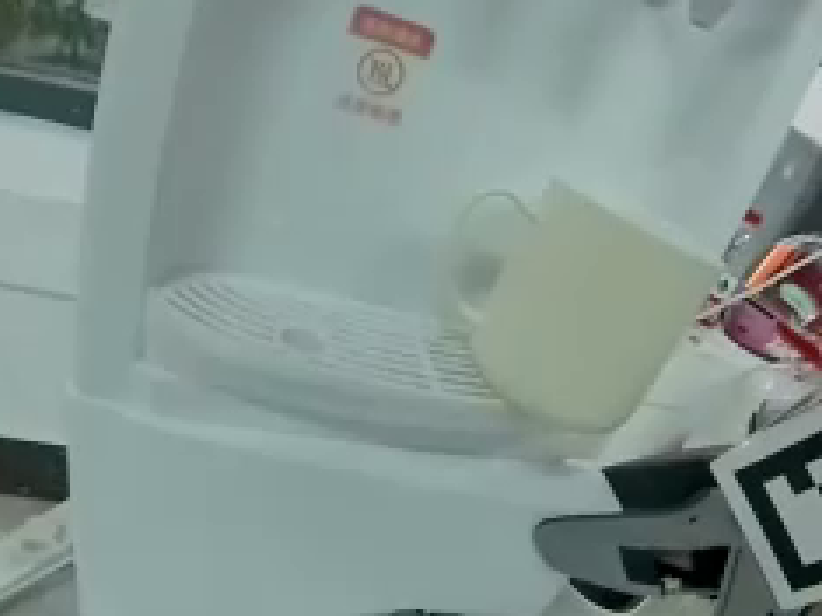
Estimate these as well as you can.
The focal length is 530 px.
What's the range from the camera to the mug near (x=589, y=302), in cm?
Depth: 19.7 cm.

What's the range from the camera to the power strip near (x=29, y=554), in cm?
Depth: 45.9 cm.

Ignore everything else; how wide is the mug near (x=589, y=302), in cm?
About 10.2 cm, judging by the image.

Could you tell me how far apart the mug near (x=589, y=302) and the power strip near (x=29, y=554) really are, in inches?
roughly 23.4 in

